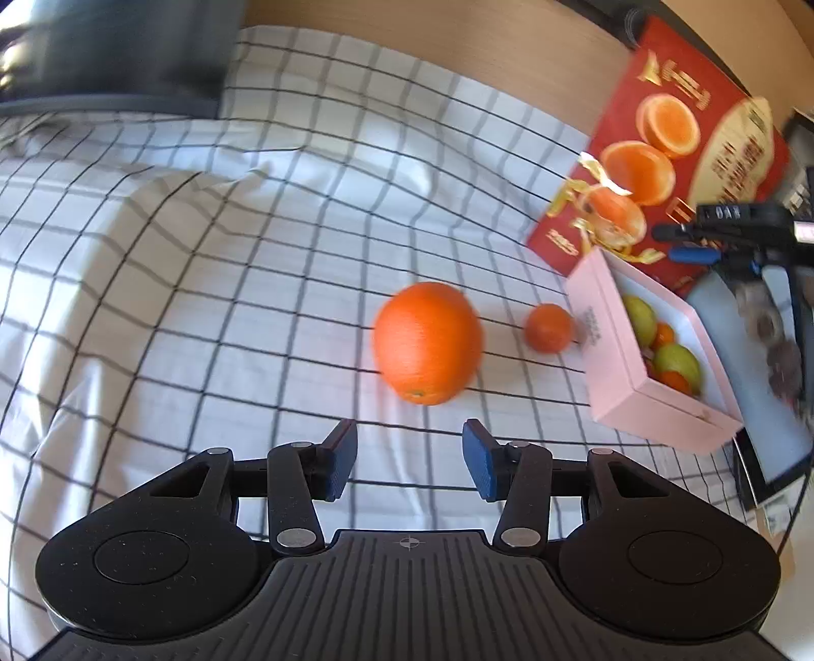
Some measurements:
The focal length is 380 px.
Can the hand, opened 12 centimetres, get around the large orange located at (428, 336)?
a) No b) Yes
b
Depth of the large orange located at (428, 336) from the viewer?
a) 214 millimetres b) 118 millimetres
a
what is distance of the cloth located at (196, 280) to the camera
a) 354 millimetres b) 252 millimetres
b
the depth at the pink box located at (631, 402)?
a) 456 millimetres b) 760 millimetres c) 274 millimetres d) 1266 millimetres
c
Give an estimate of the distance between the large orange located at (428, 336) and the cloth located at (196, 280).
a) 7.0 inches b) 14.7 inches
a
